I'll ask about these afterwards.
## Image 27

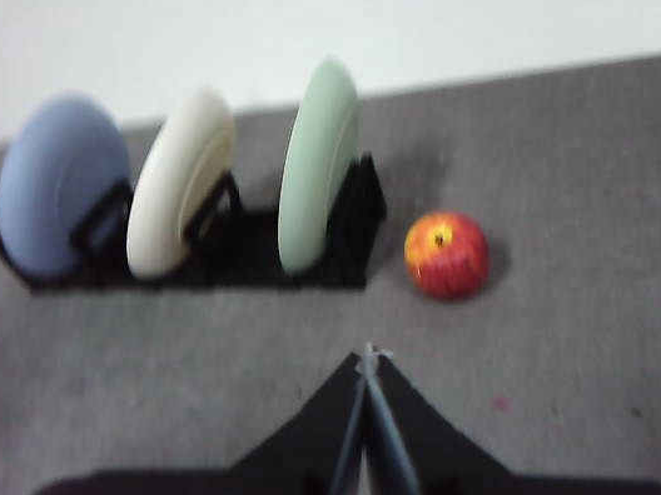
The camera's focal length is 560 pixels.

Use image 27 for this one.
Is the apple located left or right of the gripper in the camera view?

Right.

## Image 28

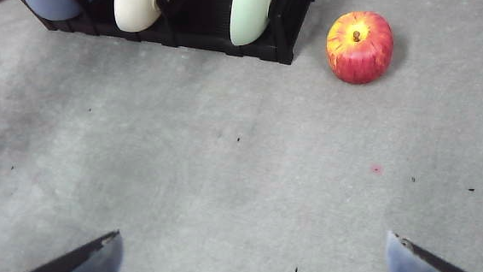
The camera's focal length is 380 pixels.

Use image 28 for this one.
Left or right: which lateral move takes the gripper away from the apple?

Left.

